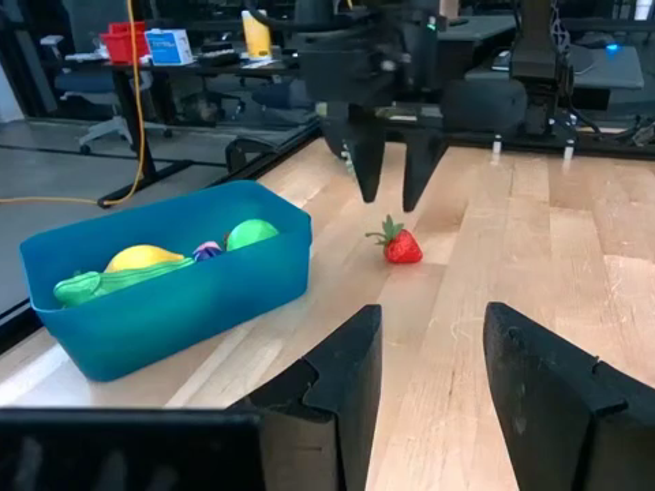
If I stand where the camera is, which way do I move my hand to go from the green round fruit at <258, 227> to the blue tupperware at <137, 325>, right or left?
Options: left | right
left
Suppose the green round fruit at <258, 227> and the red strawberry at <399, 240> switched positions. On which side of the green round fruit at <258, 227> would the red strawberry at <399, 240> then be, left or right?
Options: right | left
left
In image coordinates where y increases downward, which object has the smaller y value: the blue tupperware at <137, 325> or the green round fruit at <258, 227>?
Options: the blue tupperware | the green round fruit
the green round fruit
Measuring how far the blue tupperware at <137, 325> is from the red strawberry at <399, 240>, with the tape's end hooked on the red strawberry at <399, 240>, which way does the tape run across the photo: left or right?
Options: right | left
left
